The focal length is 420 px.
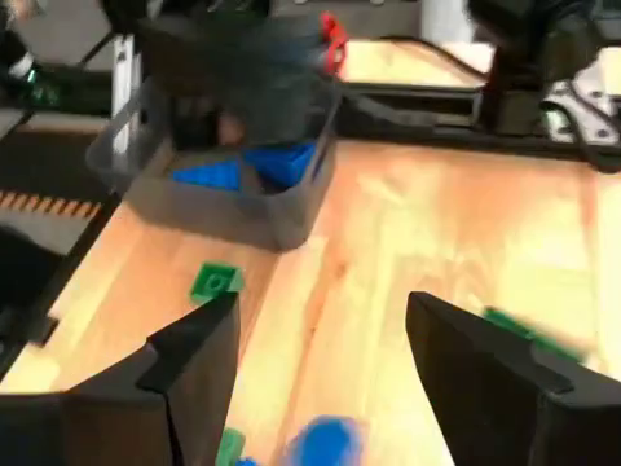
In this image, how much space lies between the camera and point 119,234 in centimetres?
39.0

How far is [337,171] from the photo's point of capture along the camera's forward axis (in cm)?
41.2

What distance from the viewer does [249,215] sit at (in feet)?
1.089

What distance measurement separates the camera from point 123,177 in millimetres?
343

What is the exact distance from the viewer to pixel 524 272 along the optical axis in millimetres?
325

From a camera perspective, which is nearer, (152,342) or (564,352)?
(152,342)

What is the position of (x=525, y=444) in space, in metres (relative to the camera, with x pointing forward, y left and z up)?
(0.065, -0.033, -0.032)

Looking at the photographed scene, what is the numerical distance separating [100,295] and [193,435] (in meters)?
0.328

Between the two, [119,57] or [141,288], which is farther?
[119,57]

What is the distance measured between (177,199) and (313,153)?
120mm

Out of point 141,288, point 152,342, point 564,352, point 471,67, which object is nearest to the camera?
point 152,342

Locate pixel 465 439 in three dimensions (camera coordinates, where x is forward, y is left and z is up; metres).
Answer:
(0.081, -0.030, -0.040)

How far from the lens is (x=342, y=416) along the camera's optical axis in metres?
0.275

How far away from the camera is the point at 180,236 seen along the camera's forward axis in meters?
0.382

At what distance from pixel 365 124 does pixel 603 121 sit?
0.670ft

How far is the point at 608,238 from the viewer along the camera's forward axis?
0.336 metres

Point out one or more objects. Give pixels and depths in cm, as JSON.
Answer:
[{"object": "blue block", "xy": [325, 440], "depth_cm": 26.4}]

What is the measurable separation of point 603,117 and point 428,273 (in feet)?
0.686
